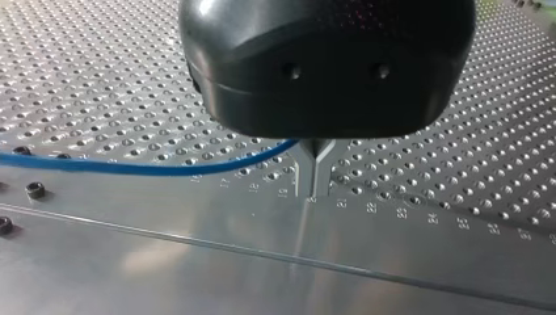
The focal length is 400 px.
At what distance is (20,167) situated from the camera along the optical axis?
0.856 ft

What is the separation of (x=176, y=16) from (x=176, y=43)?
0.09 meters

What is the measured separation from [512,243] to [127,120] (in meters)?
0.29

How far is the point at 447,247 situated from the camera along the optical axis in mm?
244

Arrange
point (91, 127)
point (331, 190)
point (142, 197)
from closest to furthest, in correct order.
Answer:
point (142, 197) < point (331, 190) < point (91, 127)

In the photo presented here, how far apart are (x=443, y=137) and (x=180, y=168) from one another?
0.730 feet

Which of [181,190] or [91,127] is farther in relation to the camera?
[91,127]

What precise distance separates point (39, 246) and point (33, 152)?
0.09 m

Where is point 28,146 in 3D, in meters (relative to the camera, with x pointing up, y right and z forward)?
(0.016, -0.177, 0.279)

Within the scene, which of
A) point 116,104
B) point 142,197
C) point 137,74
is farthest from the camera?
point 137,74

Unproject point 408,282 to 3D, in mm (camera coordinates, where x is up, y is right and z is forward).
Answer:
(-62, 69, 221)

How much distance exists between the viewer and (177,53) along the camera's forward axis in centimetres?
42.1

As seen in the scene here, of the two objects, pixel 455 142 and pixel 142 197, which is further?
pixel 455 142

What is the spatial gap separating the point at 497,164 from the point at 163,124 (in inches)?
10.55

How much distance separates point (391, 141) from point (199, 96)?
0.17 metres

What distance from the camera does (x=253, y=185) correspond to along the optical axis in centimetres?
27.0

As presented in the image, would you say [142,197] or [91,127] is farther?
[91,127]

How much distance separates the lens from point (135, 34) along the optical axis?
1.464ft

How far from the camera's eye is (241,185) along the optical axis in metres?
0.27

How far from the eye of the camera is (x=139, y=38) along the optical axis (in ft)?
1.44

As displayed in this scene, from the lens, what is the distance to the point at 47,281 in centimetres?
19.9

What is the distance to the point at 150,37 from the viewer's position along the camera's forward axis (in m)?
0.45

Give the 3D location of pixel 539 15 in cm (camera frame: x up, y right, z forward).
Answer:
(26.8, 44.5, 68.8)
